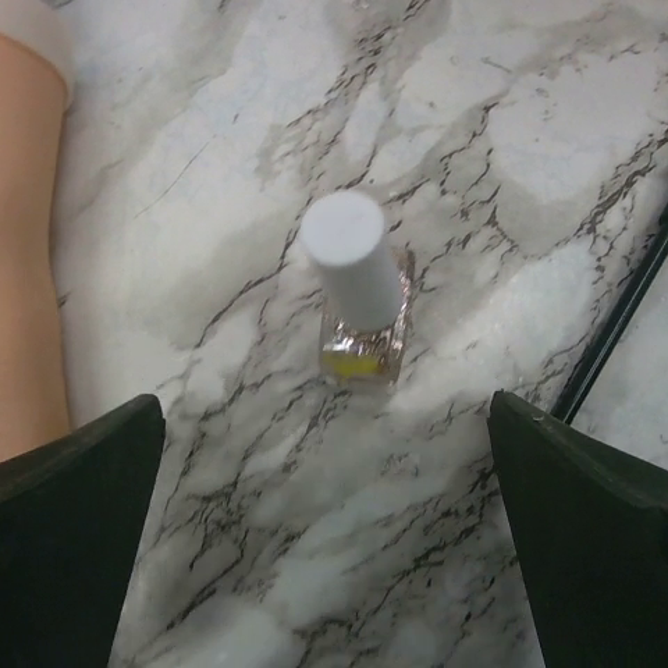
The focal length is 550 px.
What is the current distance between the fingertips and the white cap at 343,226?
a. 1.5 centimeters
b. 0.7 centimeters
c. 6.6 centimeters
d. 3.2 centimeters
c.
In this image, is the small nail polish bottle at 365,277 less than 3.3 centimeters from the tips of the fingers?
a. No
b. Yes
a.
